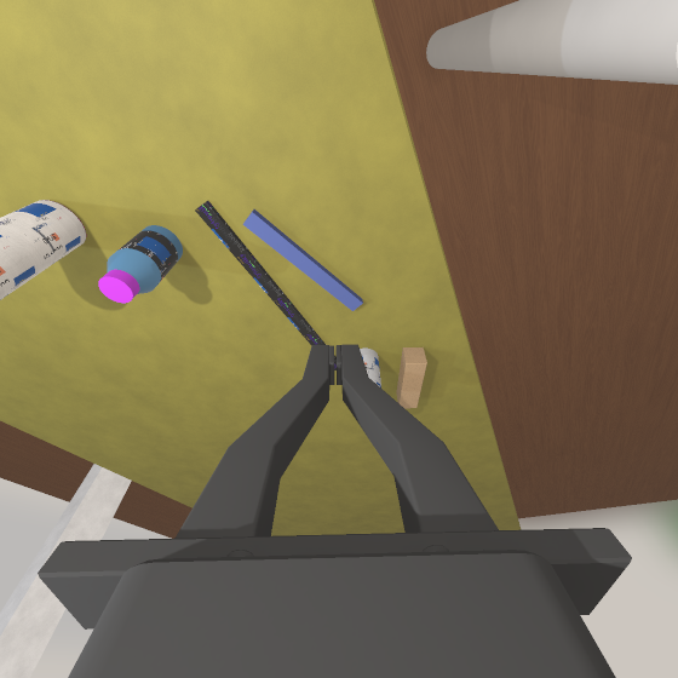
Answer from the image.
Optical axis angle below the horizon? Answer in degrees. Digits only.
48

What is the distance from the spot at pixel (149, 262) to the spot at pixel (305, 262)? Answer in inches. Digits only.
6.4

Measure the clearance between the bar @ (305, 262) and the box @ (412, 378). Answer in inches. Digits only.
4.3

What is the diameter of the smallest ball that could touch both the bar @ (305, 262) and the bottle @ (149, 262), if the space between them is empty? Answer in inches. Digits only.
3.4

